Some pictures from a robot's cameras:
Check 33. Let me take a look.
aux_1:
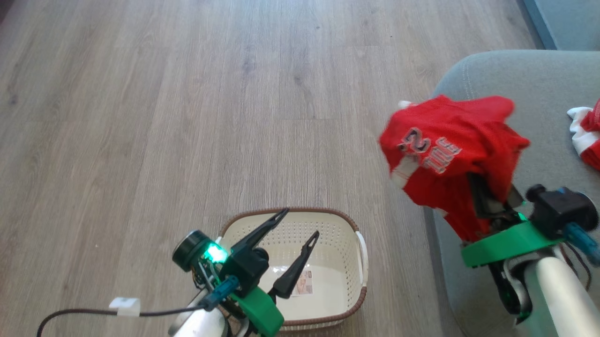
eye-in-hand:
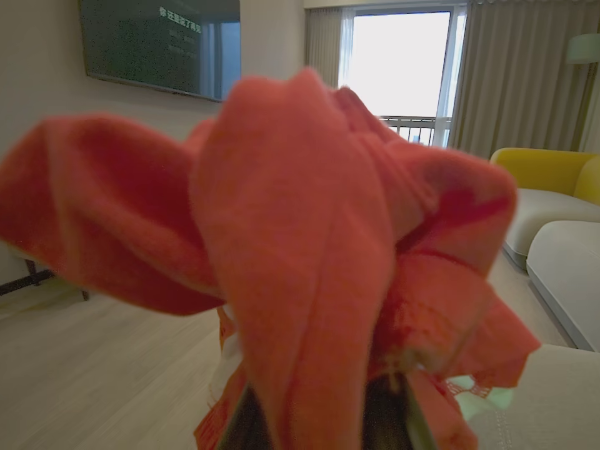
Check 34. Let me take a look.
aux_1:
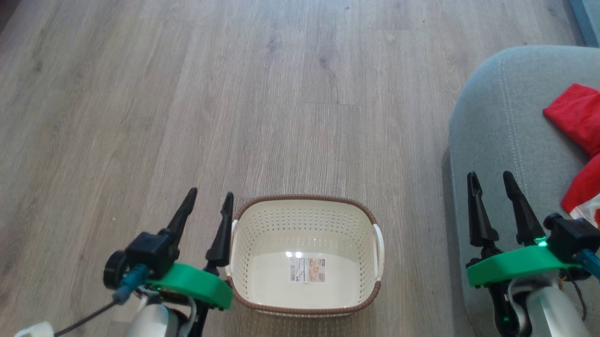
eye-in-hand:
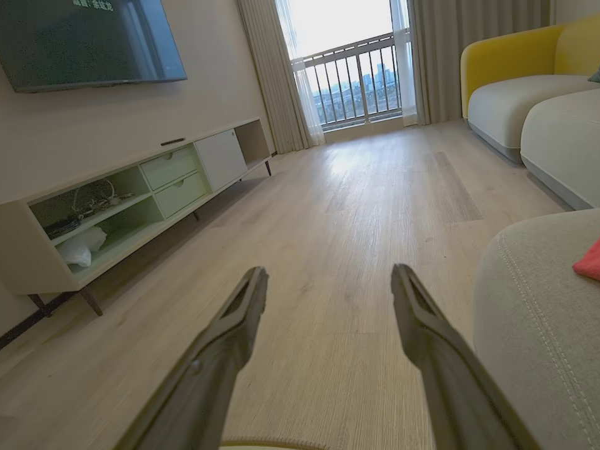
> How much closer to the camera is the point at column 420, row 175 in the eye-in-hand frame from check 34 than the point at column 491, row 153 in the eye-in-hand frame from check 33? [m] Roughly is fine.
1.4 m
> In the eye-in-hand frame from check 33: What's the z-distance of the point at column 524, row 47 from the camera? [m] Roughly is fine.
roughly 2.9 m
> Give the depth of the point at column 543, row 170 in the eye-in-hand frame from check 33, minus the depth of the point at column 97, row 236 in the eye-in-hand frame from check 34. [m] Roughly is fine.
0.9 m
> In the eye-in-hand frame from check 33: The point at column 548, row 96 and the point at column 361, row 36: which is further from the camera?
the point at column 361, row 36
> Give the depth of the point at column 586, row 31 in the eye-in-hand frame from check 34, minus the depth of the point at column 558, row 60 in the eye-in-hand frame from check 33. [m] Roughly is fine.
-1.2 m
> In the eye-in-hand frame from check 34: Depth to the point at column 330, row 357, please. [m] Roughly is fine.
roughly 0.8 m
